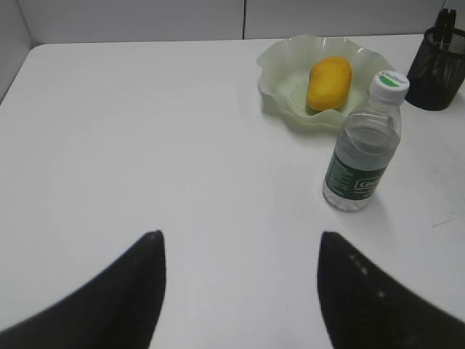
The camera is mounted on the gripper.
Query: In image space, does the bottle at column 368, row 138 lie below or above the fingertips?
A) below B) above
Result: B) above
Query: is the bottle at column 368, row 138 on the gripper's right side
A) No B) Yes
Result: B) Yes
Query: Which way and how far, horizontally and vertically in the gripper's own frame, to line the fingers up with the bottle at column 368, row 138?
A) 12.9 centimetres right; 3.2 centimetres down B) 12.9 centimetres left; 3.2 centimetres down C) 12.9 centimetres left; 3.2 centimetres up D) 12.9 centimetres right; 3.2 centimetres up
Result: A) 12.9 centimetres right; 3.2 centimetres down
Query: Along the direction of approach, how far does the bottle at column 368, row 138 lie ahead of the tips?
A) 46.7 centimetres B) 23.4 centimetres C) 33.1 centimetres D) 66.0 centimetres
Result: B) 23.4 centimetres
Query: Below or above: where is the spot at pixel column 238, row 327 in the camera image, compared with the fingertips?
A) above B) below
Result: B) below
